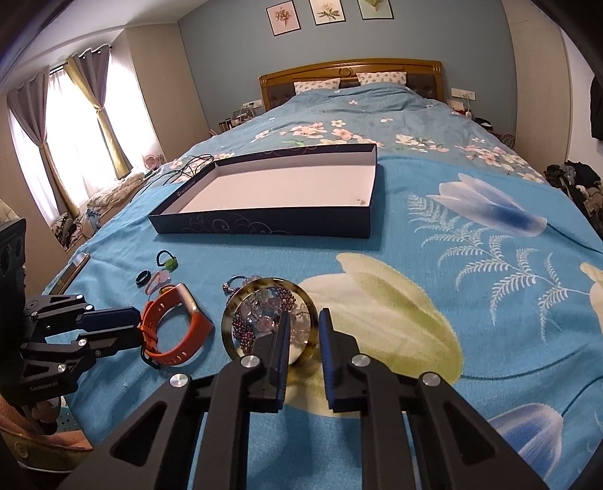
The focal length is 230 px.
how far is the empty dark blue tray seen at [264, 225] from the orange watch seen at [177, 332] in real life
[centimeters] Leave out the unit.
12.6

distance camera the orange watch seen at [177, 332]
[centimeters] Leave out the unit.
16.0

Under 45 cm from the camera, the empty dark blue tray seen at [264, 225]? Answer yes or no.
Yes.

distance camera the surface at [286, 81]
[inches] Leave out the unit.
69.9

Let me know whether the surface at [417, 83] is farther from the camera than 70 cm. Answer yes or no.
Yes.

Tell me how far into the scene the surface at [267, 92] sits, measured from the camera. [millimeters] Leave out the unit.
1925

